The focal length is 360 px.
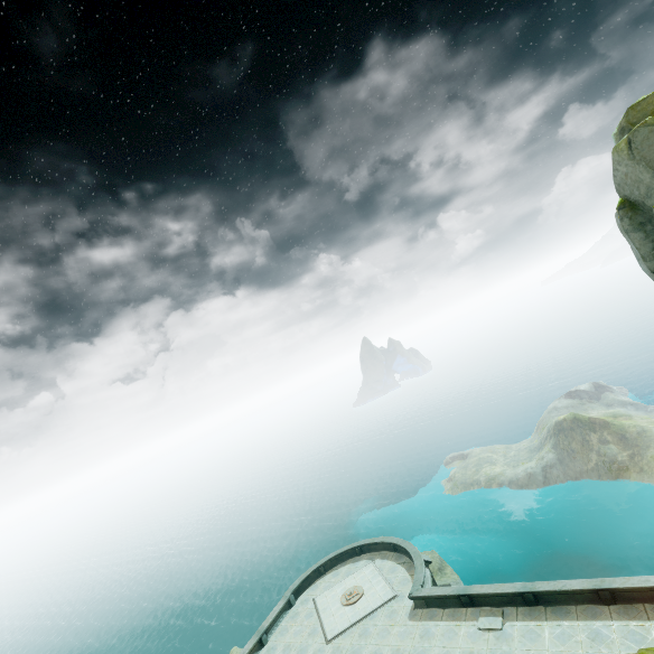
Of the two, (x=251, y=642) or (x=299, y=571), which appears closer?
(x=251, y=642)

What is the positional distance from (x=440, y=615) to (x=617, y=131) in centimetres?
2694

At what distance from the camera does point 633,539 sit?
125ft

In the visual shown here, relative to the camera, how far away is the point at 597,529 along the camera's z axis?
42.0 metres

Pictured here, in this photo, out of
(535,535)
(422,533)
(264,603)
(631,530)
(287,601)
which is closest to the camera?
(287,601)

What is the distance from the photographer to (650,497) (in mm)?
40267

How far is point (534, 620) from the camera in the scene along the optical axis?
19.2 metres

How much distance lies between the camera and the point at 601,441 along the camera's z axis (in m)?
47.9

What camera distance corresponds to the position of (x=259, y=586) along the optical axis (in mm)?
76604

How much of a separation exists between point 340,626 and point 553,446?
42023 mm

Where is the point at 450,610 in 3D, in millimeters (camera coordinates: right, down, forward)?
(7679, 17637, 22264)

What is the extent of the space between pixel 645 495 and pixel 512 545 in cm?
1601

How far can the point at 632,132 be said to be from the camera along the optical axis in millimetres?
11976

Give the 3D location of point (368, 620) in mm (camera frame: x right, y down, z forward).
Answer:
(2865, 20072, 24435)

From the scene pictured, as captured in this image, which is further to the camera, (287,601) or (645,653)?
(287,601)

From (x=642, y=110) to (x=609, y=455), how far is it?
48918 mm

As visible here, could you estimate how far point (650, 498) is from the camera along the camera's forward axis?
4017 centimetres

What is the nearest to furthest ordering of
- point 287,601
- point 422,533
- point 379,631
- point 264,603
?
point 379,631
point 287,601
point 422,533
point 264,603

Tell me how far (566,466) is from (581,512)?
19.9 ft

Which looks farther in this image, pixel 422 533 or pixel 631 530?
pixel 422 533

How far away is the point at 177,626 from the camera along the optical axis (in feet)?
258

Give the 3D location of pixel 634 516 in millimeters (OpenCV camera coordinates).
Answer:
(34073, 21080, 39909)

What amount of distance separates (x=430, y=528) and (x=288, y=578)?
3012 cm
